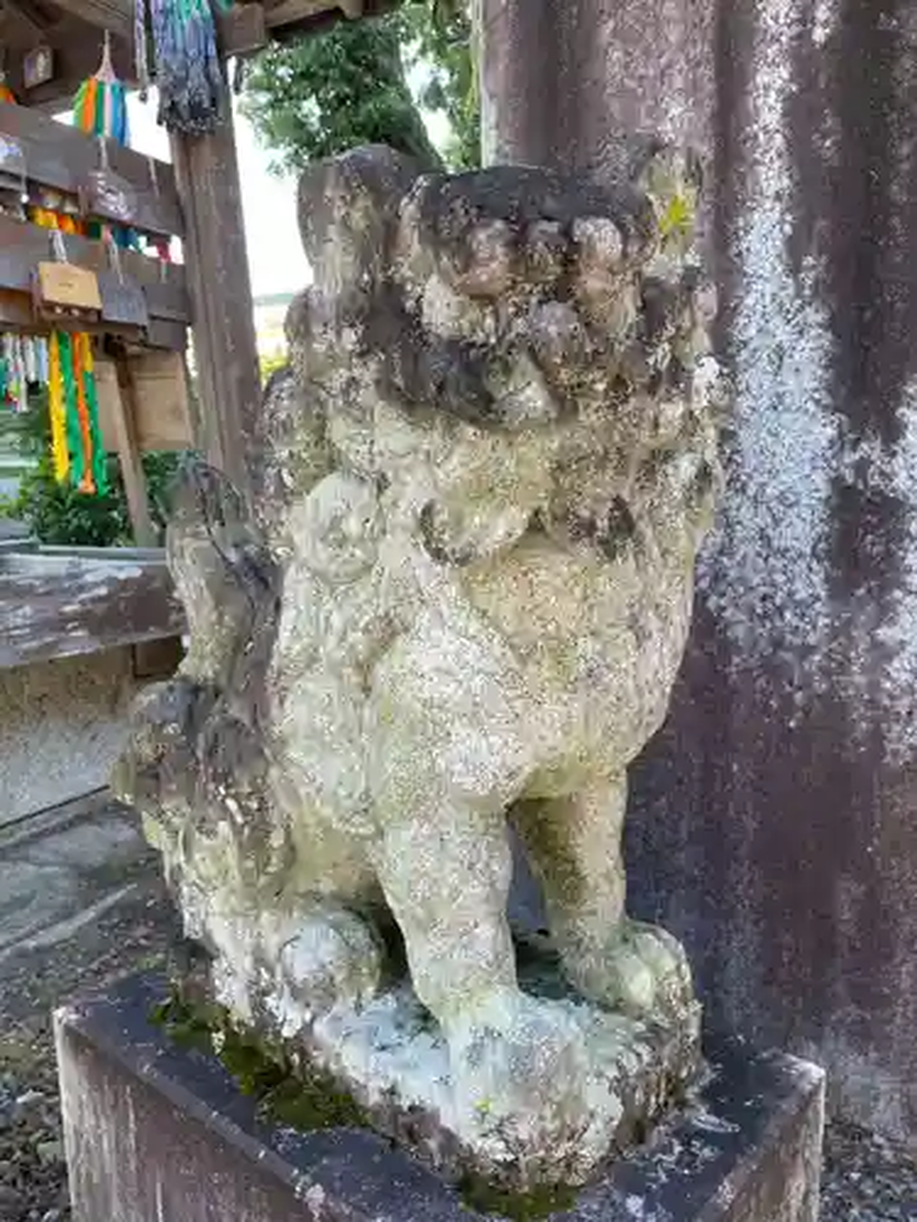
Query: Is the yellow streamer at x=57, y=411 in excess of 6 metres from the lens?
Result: No
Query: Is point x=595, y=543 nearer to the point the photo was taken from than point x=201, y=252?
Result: Yes
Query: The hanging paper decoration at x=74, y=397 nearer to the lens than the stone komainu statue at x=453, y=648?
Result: No
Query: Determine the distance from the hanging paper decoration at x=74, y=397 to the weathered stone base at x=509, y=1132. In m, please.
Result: Somewhere around 1.75 metres.
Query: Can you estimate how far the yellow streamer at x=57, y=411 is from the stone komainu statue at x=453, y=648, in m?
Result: About 1.60 metres apart.
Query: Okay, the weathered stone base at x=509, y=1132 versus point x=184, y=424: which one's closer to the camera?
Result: The weathered stone base at x=509, y=1132 is nearer.
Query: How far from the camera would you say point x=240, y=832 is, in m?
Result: Roughly 1.38 metres.
